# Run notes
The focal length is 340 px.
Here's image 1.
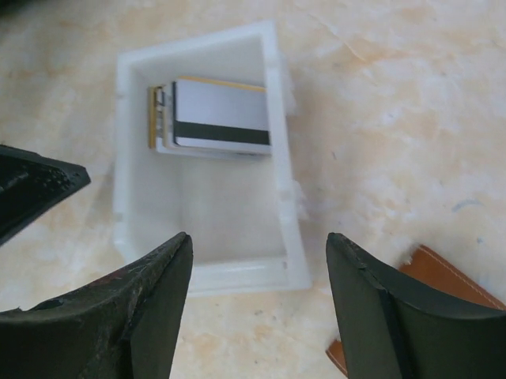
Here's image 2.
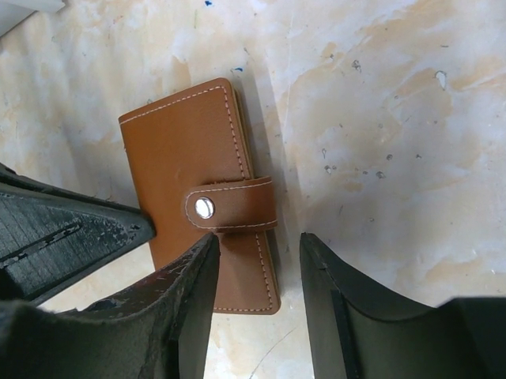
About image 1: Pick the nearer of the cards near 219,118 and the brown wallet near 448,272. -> brown wallet
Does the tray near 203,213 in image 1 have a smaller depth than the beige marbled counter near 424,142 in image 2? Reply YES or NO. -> NO
